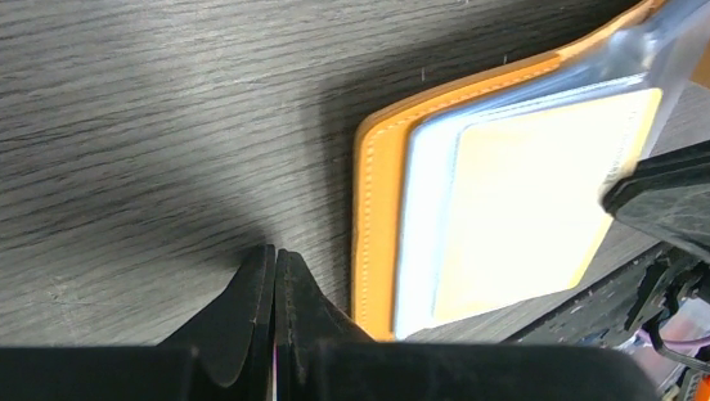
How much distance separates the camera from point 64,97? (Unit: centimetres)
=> 9.2 cm
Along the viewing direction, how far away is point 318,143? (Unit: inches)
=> 5.5 in
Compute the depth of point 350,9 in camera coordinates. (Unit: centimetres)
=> 12.4 cm
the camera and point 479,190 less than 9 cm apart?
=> no
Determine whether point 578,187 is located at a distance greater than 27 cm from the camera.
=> no
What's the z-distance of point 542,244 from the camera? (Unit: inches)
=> 7.1 in
